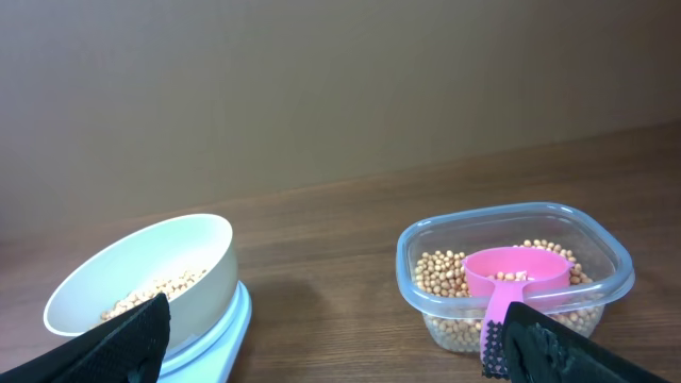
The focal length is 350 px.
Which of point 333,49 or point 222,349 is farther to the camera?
point 333,49

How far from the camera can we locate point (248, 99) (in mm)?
589

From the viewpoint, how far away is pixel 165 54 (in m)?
0.568

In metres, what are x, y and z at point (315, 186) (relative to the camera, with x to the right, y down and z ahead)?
(-0.040, -0.008, 0.647)

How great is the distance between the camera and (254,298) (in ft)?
1.313

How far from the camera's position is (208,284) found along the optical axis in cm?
28.6

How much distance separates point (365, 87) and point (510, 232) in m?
0.341

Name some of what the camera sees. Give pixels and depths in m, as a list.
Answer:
- brown wall (341, 97): 0.574 m
- tub (426, 239): 0.326 m

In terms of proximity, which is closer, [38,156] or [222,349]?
[222,349]

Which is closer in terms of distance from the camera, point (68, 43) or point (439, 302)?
point (439, 302)

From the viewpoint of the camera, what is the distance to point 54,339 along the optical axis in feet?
1.369

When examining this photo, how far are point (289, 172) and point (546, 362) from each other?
1.933ft

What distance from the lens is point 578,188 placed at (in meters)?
0.443

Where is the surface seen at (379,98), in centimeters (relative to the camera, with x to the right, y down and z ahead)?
(7.0, -15.2, 57.0)

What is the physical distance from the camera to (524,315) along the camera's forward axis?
8.6 cm

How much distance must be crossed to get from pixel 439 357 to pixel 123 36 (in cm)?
64.7

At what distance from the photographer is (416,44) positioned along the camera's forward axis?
527 mm

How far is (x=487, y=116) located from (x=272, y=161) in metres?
0.380
